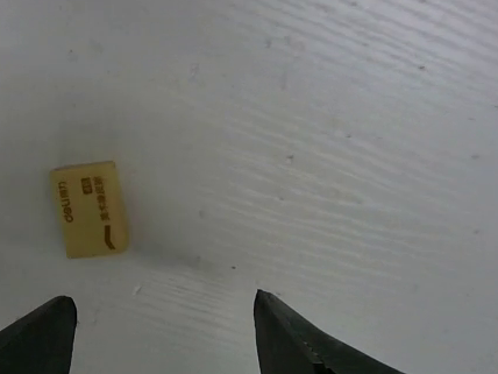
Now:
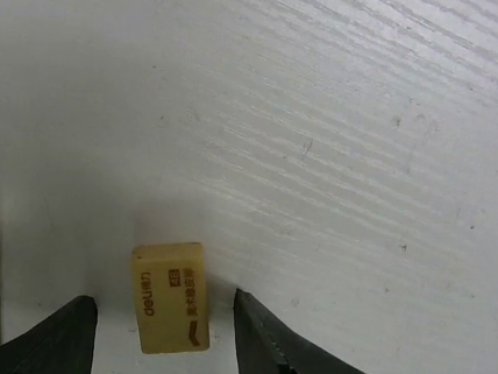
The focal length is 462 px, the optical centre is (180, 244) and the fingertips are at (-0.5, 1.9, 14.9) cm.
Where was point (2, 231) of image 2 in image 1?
out of view
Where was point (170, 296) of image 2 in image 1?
[84, 203]
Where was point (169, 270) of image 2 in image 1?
[81, 179]
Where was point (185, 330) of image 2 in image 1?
[101, 234]
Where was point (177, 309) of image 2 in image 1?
[92, 215]
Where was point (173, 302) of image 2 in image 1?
[88, 209]
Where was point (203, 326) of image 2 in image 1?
[117, 231]
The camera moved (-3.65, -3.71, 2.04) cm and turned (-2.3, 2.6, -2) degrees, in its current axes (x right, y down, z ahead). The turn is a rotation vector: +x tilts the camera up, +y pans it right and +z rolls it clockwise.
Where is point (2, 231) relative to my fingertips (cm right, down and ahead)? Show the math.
Match in image 1: out of view, so can't triangulate
Depth ≈ 14.2 cm
Right of the camera = (x − centre x) × depth / focal length = (2 − 180) × 14.2 / 462 = -5.5 cm
Down from the camera = (y − centre y) × depth / focal length = (231 − 244) × 14.2 / 462 = -0.4 cm
Offset = (right, down, depth) − fingertips = (-5.5, -0.4, 14.2) − (-0.5, 1.9, 14.9) = (-5.0, -2.3, -0.7) cm
If I closed now, would that point be between the fingertips? no
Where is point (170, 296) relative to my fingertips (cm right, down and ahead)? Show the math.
Match in image 1: (84, 203)
Lens distortion: small
With the camera's turn undone = (84, 203) rotated by (2.3, -2.6, 2) degrees = (63, 180)
Disparity in y = 180 − 296 = -116 px
Pixels from centre = 180 − 244 = -64 px
Depth = (focal length × move down − pixels from centre × move ahead) / disparity = (462 × (-3.71) − (-64) × 2.04) / (-116) = (-1714.02 − (-130.56)) / (-116) = -1583.46 / (-116) = 13.7 cm
Right of the camera = (x − centre x) × depth / focal length = (170 − 180) × 13.7 / 462 = -0.3 cm
Down from the camera = (y − centre y) × depth / focal length = (296 − 244) × 13.7 / 462 = 1.5 cm
Offset = (right, down, depth) − fingertips = (-0.3, 1.5, 13.7) − (-0.5, 1.9, 14.9) = (0.2, -0.4, -1.2) cm
If I closed now, would that point be between the fingertips? maybe
